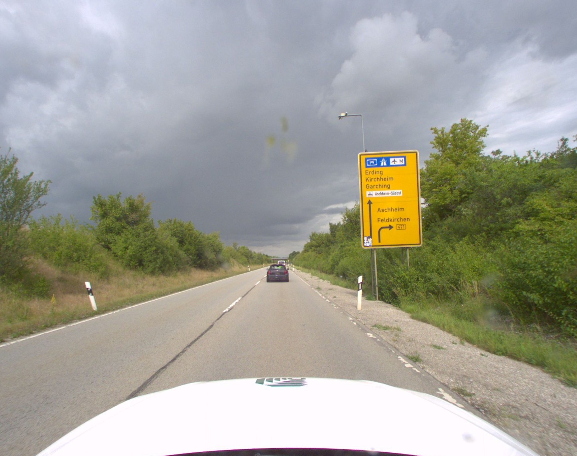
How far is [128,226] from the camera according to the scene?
23.8 m

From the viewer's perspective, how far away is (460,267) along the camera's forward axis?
1047cm

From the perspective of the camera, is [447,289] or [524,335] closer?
[524,335]

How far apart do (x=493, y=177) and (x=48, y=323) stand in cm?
1511

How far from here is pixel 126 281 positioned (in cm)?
1844

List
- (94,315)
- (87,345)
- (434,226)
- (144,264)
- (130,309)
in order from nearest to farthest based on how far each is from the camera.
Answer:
(87,345) → (94,315) → (130,309) → (434,226) → (144,264)

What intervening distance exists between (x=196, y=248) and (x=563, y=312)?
34.9 m

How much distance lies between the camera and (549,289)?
6443 mm

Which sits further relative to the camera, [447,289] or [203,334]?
[447,289]

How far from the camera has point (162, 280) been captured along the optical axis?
2287cm

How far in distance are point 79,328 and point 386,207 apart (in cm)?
1103

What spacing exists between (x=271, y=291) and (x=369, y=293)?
488 centimetres

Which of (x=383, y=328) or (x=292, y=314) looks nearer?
(x=383, y=328)

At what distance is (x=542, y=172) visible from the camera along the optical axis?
1134cm

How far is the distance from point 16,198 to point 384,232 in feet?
46.3

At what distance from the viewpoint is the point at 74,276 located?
1514 cm

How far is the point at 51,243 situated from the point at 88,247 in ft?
6.18

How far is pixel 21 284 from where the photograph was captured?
1133 centimetres

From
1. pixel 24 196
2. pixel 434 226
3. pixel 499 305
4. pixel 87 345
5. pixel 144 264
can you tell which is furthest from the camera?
pixel 144 264

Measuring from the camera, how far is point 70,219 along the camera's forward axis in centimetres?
1795

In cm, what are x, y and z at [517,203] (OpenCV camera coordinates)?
(867, -84, 1224)

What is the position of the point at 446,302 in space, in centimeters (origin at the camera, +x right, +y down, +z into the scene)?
(549, 260, 1075)

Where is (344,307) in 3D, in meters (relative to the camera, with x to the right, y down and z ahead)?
(1.81, 2.61, 10.07)
